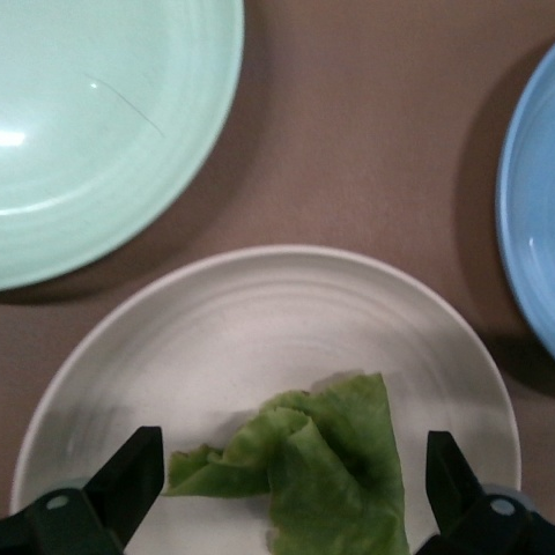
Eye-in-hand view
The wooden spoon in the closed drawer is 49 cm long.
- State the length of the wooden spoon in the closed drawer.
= The wooden spoon is 49 cm long.
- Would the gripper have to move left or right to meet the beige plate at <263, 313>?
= left
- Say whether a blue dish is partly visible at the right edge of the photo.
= Yes, part of a blue dish is visible at the right edge.
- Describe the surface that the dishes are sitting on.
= A plain brownish surface.
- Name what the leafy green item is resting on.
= The off-white plate.
